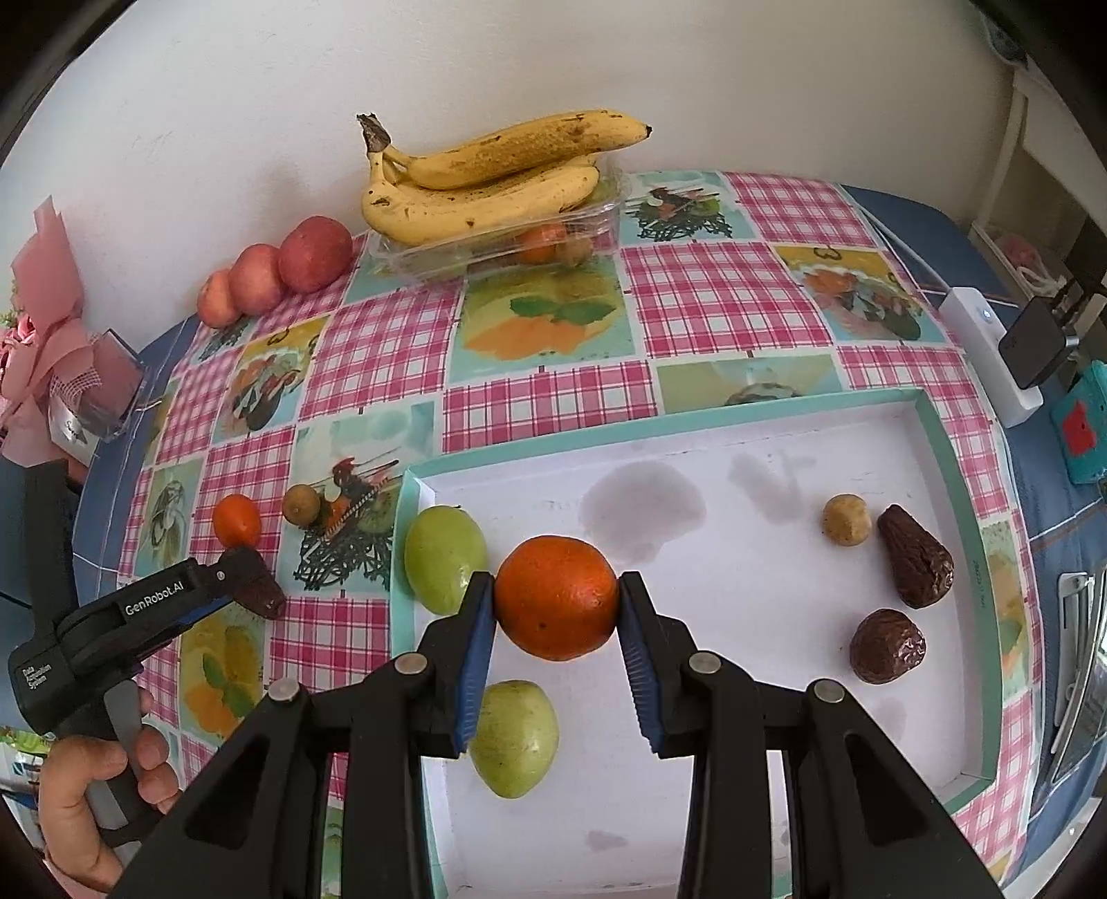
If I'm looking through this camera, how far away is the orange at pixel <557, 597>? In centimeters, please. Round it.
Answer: 11 centimeters
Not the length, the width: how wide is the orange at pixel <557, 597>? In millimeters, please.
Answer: 34 millimeters
